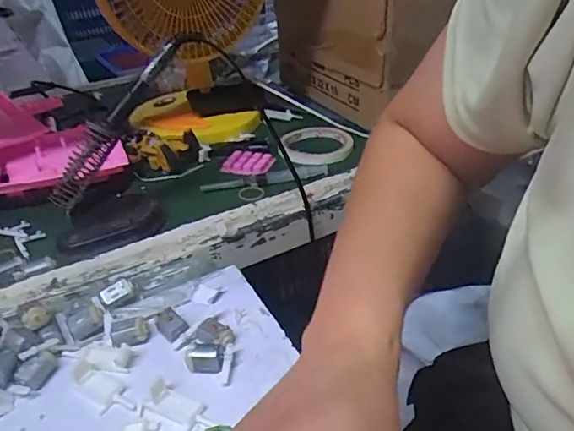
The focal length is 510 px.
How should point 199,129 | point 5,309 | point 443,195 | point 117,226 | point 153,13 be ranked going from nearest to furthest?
point 443,195
point 5,309
point 117,226
point 153,13
point 199,129

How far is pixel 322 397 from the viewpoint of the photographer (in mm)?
229

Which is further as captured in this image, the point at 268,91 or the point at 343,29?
the point at 268,91

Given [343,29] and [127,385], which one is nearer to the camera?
[127,385]

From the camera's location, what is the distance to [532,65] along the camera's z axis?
0.239 m

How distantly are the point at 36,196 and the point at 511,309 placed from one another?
20.92 inches

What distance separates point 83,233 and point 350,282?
333 mm

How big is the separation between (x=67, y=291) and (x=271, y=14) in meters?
0.711

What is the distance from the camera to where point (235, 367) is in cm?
38.6

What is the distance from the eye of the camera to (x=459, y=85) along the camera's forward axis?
11.40 inches

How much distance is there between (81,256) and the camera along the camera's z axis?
504 millimetres

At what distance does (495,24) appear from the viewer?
0.257 m

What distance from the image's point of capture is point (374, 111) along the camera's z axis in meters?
0.706

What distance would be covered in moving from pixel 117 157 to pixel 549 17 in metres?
0.503

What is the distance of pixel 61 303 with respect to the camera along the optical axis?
44.3 cm

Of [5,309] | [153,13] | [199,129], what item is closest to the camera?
[5,309]

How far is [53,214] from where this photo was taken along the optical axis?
59.0 cm

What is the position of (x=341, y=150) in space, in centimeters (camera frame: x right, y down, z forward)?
(7.0, -8.4, 65.9)

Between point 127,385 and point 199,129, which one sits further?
point 199,129

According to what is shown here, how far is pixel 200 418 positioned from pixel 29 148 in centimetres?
46.8

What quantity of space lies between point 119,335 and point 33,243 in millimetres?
192

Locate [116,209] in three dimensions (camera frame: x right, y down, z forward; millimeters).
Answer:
(-188, -7, 564)

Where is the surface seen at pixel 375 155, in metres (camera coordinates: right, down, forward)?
(0.066, -0.044, 0.380)
